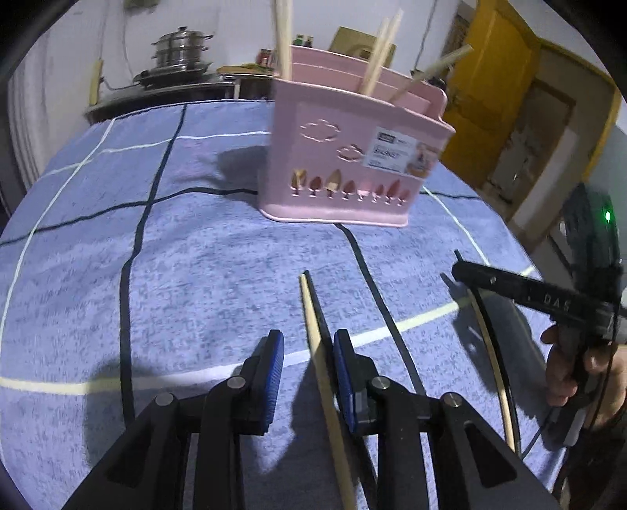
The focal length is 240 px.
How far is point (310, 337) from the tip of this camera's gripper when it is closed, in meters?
0.003

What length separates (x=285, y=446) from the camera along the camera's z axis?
0.309ft

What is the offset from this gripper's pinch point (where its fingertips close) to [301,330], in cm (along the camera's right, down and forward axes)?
(-0.5, -0.3, 0.5)

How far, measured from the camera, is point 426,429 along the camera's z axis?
65 millimetres

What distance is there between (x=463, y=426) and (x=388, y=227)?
18.6 centimetres

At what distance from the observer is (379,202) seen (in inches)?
7.86

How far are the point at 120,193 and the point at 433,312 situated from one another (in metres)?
0.30

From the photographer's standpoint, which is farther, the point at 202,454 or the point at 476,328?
the point at 476,328

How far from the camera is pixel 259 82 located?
0.97 m

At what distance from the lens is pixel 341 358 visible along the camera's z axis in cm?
9.5

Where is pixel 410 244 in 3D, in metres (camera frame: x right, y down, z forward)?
(0.089, -0.027, 0.204)

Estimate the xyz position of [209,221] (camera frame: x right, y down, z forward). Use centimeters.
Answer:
(-7.7, -4.0, 16.8)

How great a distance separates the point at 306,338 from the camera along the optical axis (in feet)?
0.43

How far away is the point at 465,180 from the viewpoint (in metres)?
1.55

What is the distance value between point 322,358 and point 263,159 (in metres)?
0.22

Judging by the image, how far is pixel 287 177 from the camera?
0.546 ft

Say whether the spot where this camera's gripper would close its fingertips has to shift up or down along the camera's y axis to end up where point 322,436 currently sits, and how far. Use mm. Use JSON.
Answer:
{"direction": "down", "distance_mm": 46}

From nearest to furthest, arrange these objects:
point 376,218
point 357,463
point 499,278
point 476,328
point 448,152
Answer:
point 357,463, point 499,278, point 476,328, point 376,218, point 448,152

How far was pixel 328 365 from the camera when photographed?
0.12 m

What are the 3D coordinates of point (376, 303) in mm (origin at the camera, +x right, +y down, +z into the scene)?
(44, 20, 158)

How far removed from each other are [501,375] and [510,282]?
3.09 inches

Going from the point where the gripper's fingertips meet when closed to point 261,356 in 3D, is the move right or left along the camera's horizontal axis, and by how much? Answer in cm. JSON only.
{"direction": "left", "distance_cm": 2.1}

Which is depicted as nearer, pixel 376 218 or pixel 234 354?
pixel 234 354

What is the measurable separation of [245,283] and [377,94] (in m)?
0.18

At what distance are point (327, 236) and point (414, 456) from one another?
159 millimetres

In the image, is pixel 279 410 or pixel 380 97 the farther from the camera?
pixel 380 97

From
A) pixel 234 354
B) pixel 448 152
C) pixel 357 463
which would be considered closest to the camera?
pixel 357 463
